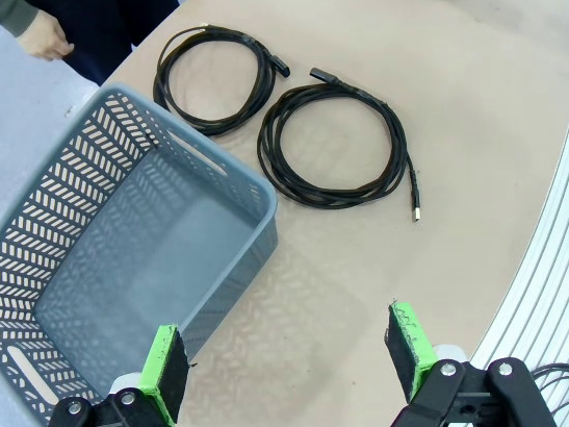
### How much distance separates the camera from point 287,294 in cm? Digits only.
39.1

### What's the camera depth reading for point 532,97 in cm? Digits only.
42.8

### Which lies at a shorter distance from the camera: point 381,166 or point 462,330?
point 462,330

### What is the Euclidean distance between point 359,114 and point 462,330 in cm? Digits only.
27.8

